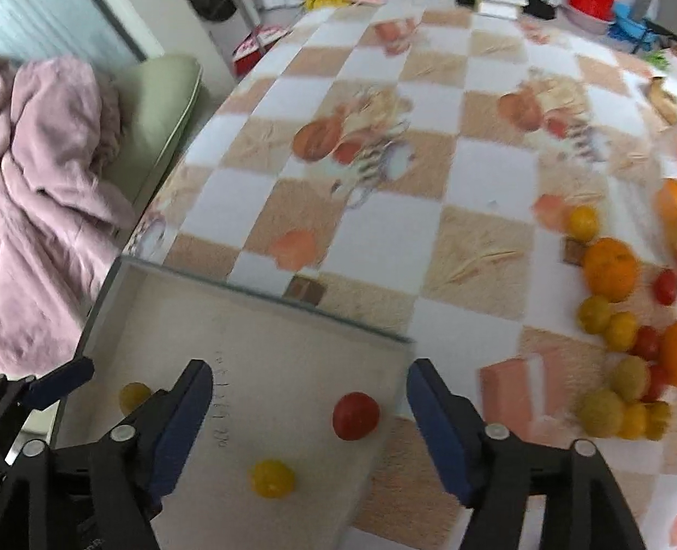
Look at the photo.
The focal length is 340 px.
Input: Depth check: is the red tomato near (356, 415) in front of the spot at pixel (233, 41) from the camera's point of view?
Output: yes
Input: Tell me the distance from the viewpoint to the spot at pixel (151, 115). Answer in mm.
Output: roughly 557 mm
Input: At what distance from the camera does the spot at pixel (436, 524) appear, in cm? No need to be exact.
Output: roughly 13 cm
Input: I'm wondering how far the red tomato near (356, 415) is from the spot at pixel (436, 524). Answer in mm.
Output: roughly 76 mm
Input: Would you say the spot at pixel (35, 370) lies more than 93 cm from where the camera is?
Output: no
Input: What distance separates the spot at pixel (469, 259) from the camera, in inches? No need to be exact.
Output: roughly 7 in
